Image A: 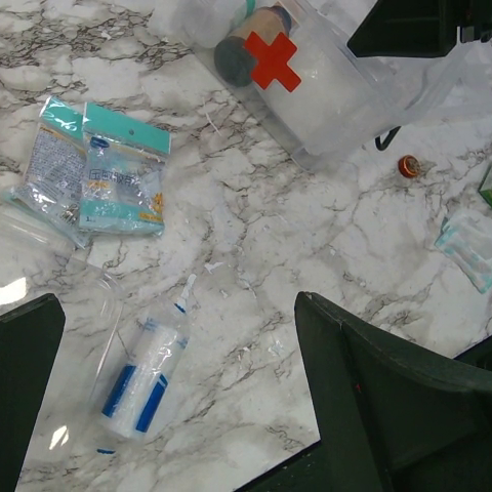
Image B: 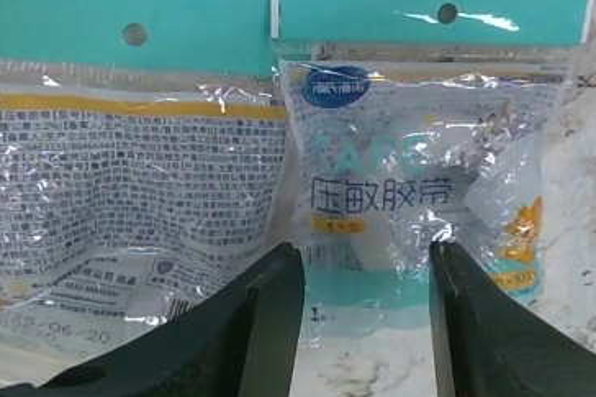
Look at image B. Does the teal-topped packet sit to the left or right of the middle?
Right
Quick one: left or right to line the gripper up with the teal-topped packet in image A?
Left
